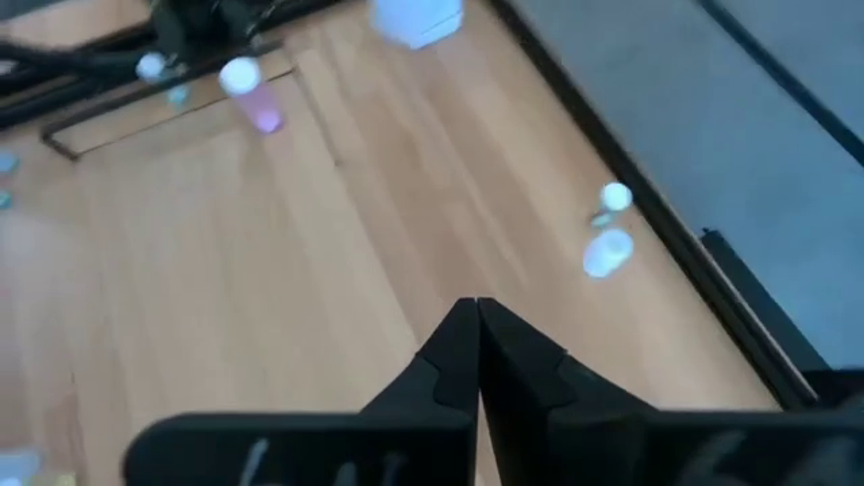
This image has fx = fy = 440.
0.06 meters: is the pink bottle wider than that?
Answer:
no
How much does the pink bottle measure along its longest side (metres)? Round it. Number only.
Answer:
0.06
